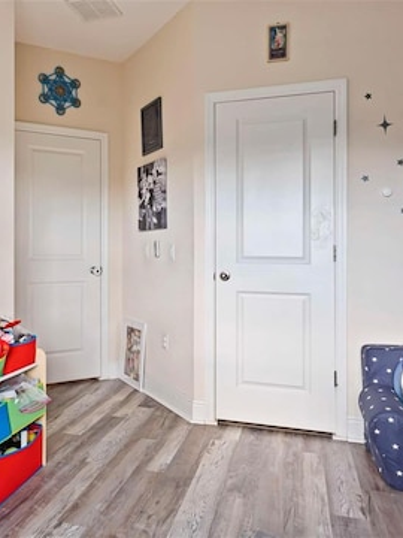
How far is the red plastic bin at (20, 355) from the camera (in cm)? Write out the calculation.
Opposite edges: (34, 335), (4, 374)
True span ≈ 22.7 cm
Span in pixels = √((34 − 4)² + (374 − 335)²) = 49 px
Focal length ≈ 450 px
Distance = focal length × true span / span in pixels = 450 × 22.7 / 49 = 208.5 cm
